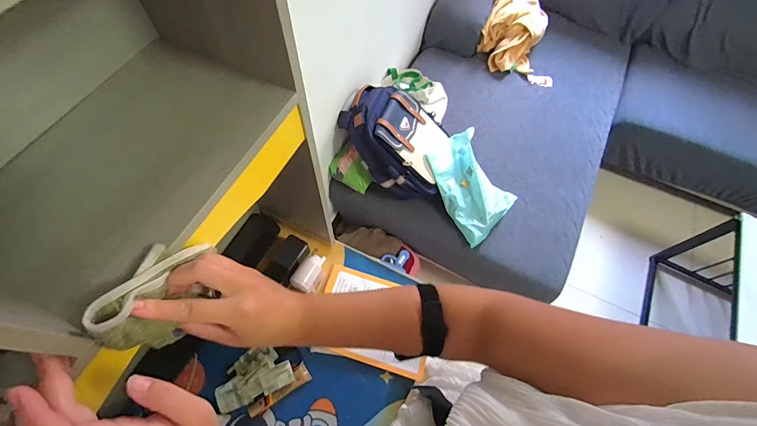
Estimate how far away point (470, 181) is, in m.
1.171
